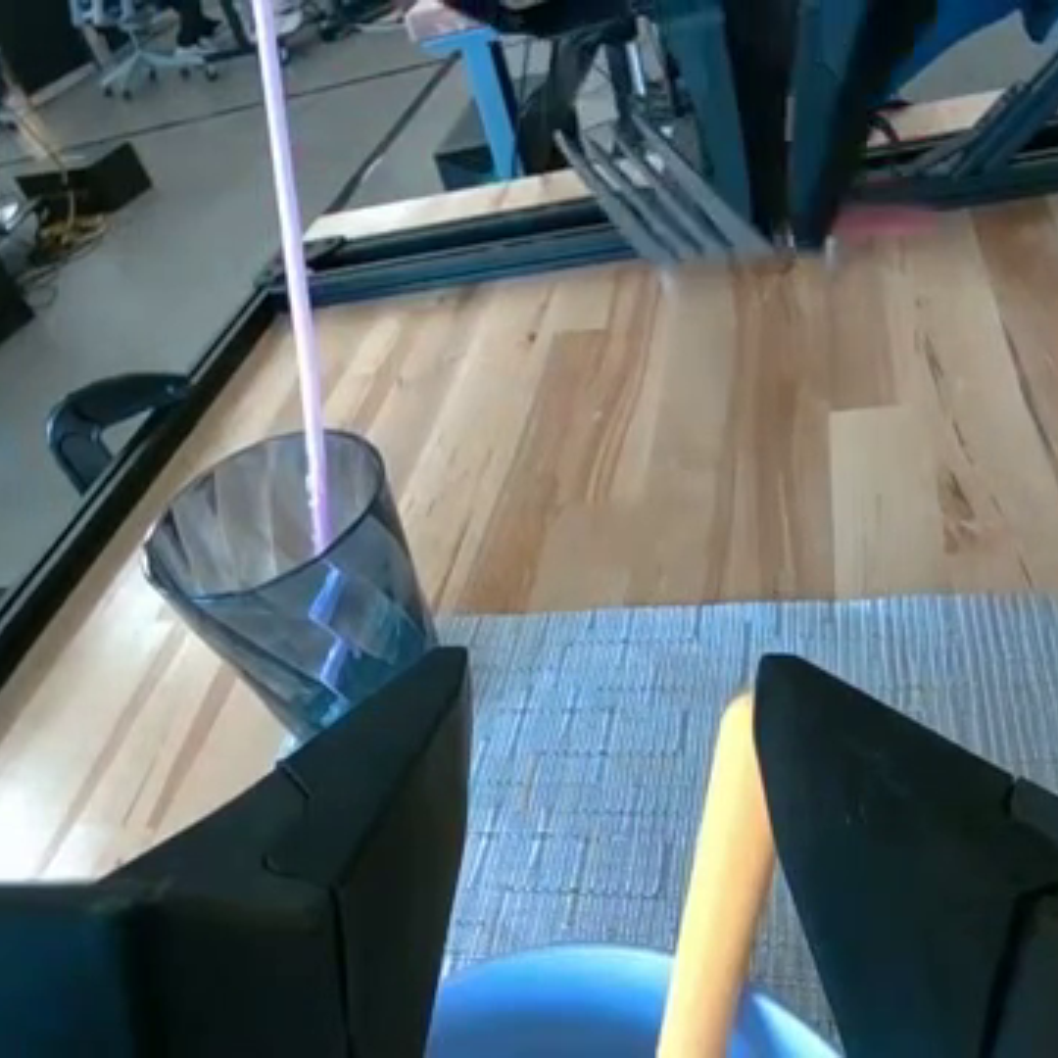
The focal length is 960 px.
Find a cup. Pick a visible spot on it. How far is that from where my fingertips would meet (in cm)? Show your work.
Where the fingertips would meet: pixel (632, 703), depth ~ 11.0 cm
Cup: pixel (312, 618), depth ~ 33.1 cm
Ahead = object depth - fingertip depth = 33.1 - 11.0 = 22.1 cm
Right of the fingertips ~ -9.0 cm
Down from the fingertips ~ 0.9 cm
Distance = sqrt(ahead**2 + right**2 + down**2) = sqrt(22.1**2 + (-9.0)**2 + 0.9**2) = 23.9 cm
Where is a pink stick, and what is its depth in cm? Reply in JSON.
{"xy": [298, 280], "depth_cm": 35.7}
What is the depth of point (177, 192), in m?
4.738
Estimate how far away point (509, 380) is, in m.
0.633
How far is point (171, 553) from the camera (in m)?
0.352
